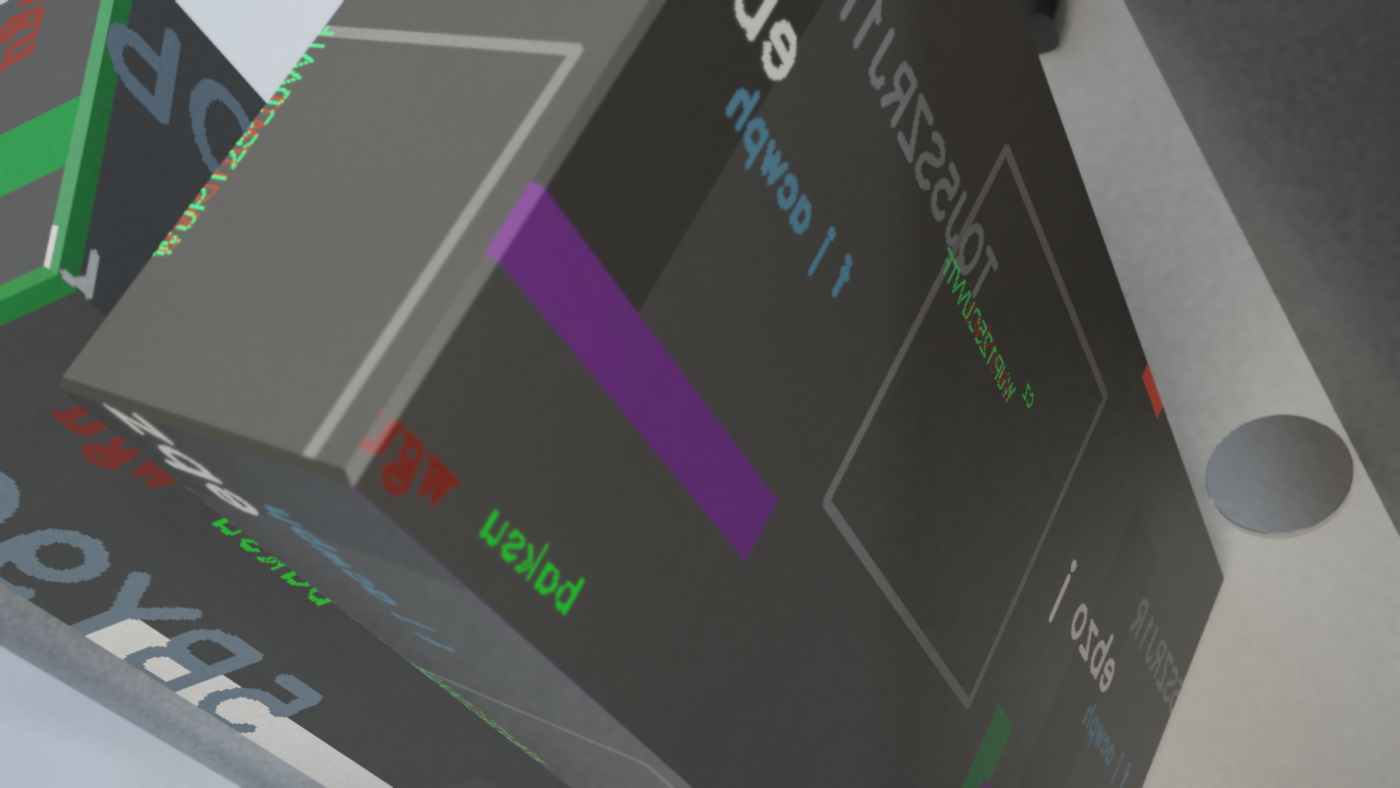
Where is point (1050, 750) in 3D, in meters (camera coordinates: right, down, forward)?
(0.049, 0.049, 0.215)

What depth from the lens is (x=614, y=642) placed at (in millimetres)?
131

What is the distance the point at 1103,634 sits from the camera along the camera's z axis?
22.3 centimetres

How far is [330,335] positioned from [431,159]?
17 mm

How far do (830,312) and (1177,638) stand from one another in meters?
0.13

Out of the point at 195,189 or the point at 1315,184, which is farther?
the point at 1315,184

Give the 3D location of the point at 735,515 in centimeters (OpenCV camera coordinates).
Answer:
(0.3, 1.1, 14.2)

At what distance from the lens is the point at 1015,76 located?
169 millimetres

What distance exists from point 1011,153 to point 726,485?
57mm

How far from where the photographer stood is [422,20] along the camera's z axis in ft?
0.43

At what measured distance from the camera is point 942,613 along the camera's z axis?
18.0 centimetres

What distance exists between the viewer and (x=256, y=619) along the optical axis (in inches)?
6.70

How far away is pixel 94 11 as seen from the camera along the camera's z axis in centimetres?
15.2

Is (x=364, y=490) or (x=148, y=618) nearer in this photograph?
(x=364, y=490)

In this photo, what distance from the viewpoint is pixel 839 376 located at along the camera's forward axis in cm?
15.2

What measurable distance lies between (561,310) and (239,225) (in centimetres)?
2.9

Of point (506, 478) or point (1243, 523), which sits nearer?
point (506, 478)

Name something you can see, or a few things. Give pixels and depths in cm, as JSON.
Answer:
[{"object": "coin", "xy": [1280, 476], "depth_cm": 26.9}]
